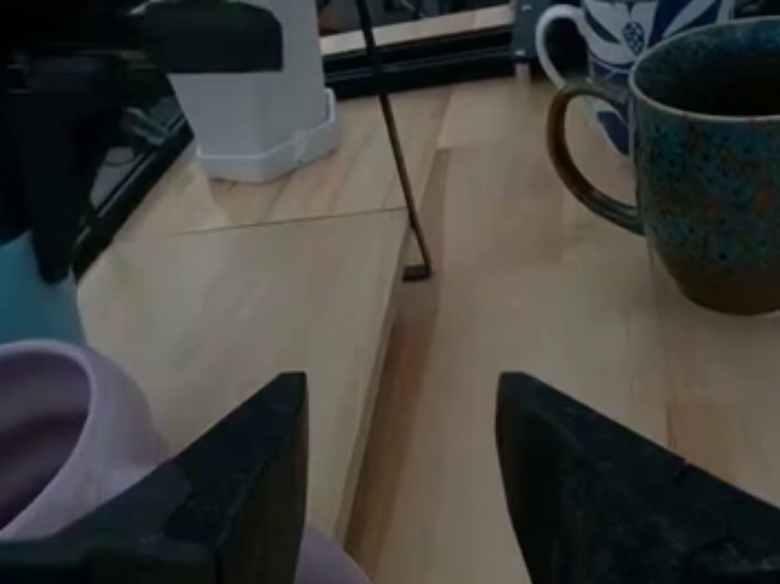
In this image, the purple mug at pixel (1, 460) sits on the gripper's left.
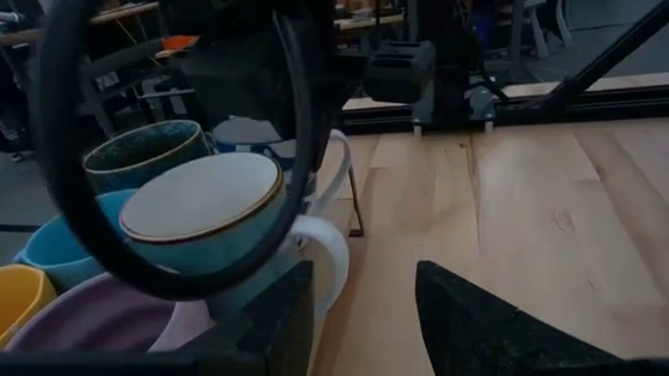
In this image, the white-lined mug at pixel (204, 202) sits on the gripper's left.
